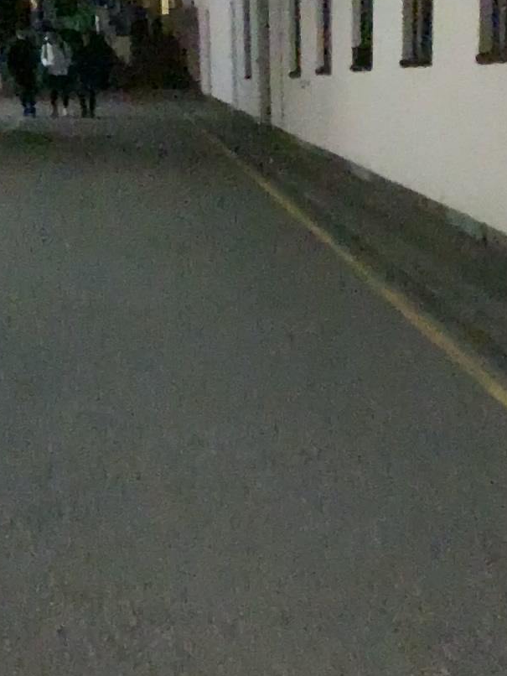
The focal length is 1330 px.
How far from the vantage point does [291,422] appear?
4.99 meters

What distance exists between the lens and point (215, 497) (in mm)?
4204

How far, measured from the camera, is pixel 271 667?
307 centimetres

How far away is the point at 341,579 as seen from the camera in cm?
358
